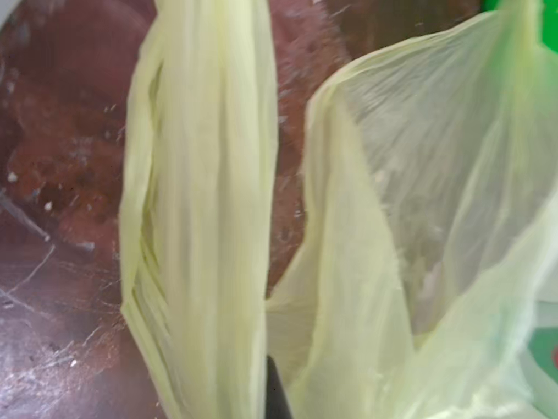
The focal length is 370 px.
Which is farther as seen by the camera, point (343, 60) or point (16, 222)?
point (343, 60)

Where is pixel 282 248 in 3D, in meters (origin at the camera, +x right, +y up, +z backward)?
(0.001, -0.019, -0.205)

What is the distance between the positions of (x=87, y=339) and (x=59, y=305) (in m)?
0.019

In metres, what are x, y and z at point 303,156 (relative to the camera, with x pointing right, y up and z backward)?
(0.012, 0.028, -0.202)

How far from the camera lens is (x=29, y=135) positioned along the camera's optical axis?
4.95 inches

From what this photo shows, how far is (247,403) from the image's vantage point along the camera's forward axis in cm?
8.1

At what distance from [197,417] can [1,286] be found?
3.98 inches

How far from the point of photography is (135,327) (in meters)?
0.164

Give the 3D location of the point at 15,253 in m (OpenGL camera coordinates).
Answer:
(-0.098, -0.015, -0.131)

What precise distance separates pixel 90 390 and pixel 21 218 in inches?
2.96

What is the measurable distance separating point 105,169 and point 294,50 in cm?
10.9

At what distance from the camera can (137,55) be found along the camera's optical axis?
0.141 meters

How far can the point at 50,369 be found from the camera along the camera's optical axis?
14.7 cm

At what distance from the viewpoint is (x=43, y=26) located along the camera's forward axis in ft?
0.395

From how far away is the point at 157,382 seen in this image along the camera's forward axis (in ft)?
0.580

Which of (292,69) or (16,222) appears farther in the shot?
(292,69)

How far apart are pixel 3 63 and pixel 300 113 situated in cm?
13.3

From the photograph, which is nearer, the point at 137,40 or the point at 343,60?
the point at 137,40

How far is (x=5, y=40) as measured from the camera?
0.115 metres

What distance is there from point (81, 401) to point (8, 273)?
6.1 centimetres

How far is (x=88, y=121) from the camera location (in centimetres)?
13.6
